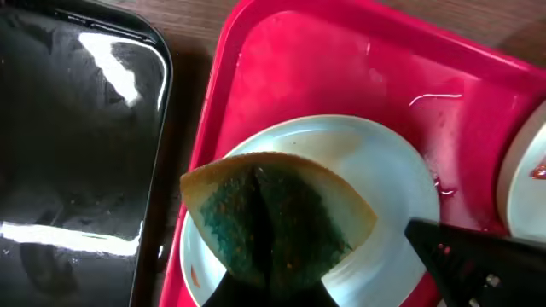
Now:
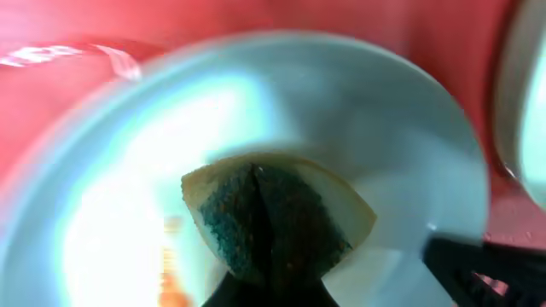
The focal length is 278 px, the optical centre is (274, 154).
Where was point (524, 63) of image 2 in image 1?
[512, 169]
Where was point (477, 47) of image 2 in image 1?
[490, 154]
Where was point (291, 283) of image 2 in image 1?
on the gripper
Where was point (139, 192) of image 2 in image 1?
hidden
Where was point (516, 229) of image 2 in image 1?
hidden
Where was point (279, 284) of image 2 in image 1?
on the gripper
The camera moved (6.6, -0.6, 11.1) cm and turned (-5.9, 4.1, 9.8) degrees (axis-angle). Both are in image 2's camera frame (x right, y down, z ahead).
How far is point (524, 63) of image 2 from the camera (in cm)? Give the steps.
In image 1: (512, 169)
Lens distortion: small
Corrected for the turn = (512, 169) rotated by (5.9, -4.1, -9.8) degrees = (478, 103)
Disparity in x = 478 - 524 = -46 px
Pixels from centre = 478 - 274 = 204 px
Depth = (focal length * move right - pixels from centre * move ahead) / disparity = (278 * 6.6 - 204 * 11.1) / (-46) = (1834.8 - 2264.4) / (-46) = -429.6 / (-46) = 9.3 cm
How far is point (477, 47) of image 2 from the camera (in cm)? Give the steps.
In image 1: (490, 154)
Lens distortion: small
Corrected for the turn = (490, 154) rotated by (5.9, -4.1, -9.8) degrees = (457, 92)
Disparity in y = 92 - 47 = 45 px
Pixels from centre = 92 - 154 = -62 px
Depth = (focal length * move down - pixels from centre * move ahead) / disparity = (278 * (-0.6) - (-62) * 11.1) / 45 = (-166.8 - (-688.2)) / 45 = 521.4 / 45 = 11.6 cm
